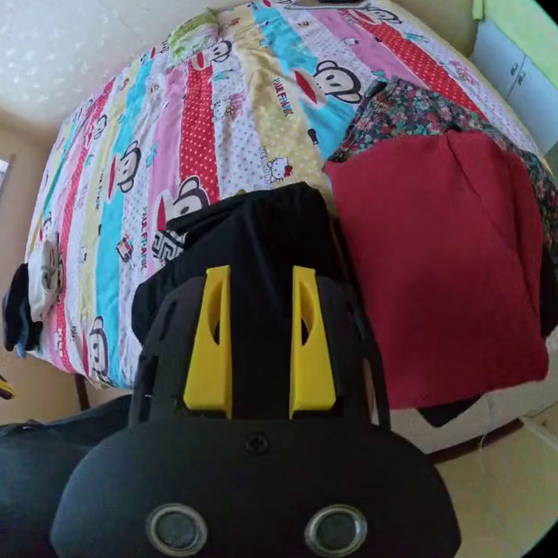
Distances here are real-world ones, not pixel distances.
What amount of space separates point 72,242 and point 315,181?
2.904 feet

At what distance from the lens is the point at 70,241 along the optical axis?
1.966ft

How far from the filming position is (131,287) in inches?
19.15

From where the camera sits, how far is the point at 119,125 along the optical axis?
0.641 meters

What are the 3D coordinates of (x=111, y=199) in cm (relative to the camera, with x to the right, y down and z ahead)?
(-56.1, -27.5, 57.1)

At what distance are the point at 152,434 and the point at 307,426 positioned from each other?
41mm

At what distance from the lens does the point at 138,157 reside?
0.573 metres

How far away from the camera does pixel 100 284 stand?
0.522 m

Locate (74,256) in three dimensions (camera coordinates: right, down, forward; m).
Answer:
(-0.752, -0.084, 0.577)

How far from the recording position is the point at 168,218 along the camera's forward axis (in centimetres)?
50.1

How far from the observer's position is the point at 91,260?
21.62 inches

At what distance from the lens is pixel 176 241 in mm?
433

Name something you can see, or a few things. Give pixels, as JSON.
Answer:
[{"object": "black pants", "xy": [257, 229]}, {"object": "striped cartoon bedsheet", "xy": [195, 120]}, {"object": "red cloth", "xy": [444, 260]}]
